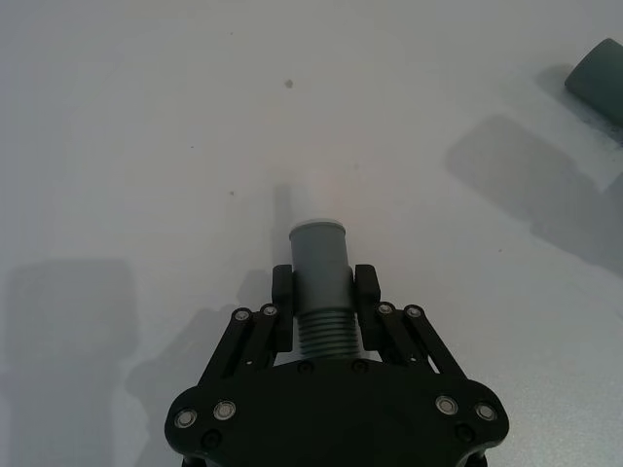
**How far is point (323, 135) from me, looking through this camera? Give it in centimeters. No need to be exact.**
Approximately 22 centimeters.

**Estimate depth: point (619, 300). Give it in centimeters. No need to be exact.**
Point (619, 300) sits about 18 centimeters away.

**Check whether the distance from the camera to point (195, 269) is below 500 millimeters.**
yes

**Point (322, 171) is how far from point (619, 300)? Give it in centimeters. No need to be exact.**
Straight line: 16 centimeters.

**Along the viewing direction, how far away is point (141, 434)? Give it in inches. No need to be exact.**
Somewhere near 7 inches.

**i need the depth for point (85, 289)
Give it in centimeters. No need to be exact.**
Looks like 20 centimeters.

